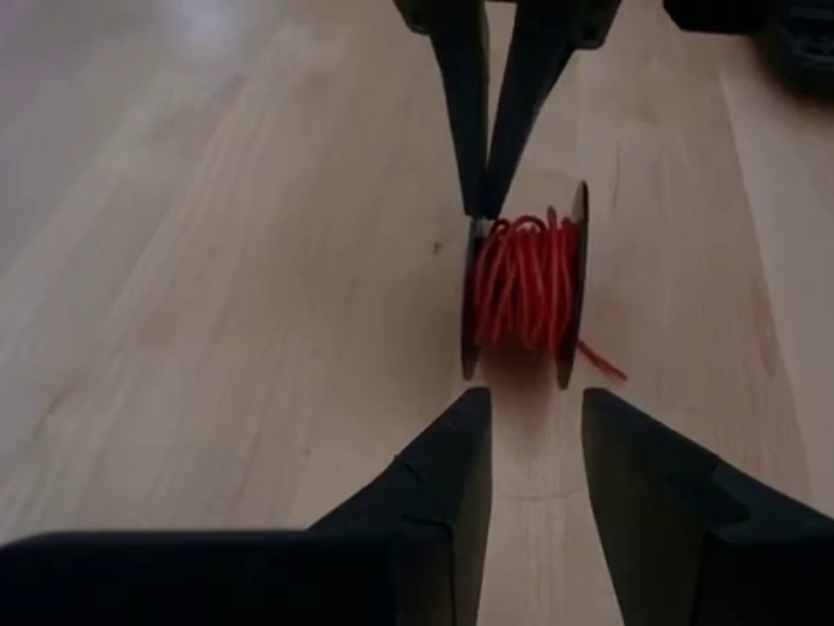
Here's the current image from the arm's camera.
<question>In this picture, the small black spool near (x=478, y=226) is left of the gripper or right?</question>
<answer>Left</answer>
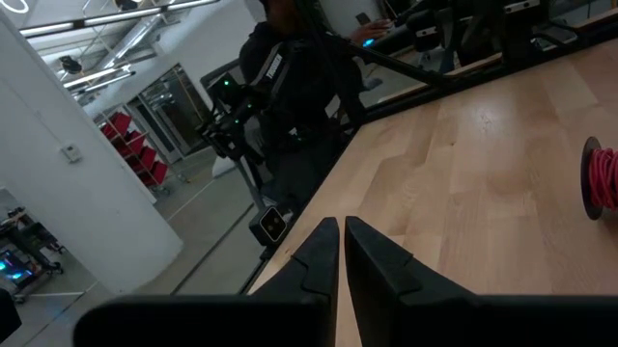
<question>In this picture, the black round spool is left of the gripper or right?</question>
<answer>Right</answer>
